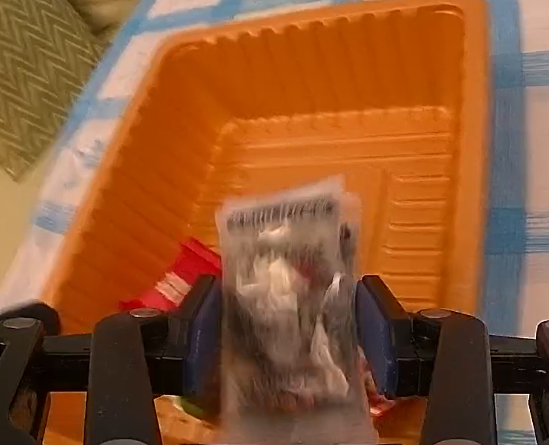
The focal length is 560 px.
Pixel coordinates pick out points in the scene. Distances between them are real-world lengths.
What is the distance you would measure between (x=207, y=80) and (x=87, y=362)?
0.308 m

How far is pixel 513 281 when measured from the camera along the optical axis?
0.840ft

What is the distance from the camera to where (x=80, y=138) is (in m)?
0.459

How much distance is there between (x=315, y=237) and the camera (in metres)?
0.148

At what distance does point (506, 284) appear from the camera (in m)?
0.257

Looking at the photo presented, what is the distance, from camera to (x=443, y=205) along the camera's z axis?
29.3 centimetres

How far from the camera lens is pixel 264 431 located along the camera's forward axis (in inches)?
5.28

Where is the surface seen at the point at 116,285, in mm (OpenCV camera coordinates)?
(-88, 36, 312)

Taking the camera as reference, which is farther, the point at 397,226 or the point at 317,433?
the point at 397,226

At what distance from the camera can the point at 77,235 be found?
0.980ft

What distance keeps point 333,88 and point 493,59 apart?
104mm

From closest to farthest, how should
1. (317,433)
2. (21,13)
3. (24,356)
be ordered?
(24,356)
(317,433)
(21,13)

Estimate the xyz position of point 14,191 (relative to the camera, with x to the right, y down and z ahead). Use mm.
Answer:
(-526, -52, 1081)

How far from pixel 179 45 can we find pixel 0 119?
855mm

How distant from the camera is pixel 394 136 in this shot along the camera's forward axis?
33.1cm

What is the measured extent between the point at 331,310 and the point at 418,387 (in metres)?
0.043

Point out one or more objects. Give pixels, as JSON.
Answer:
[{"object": "clear snack packet", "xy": [288, 312]}]

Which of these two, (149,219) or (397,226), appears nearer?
(397,226)
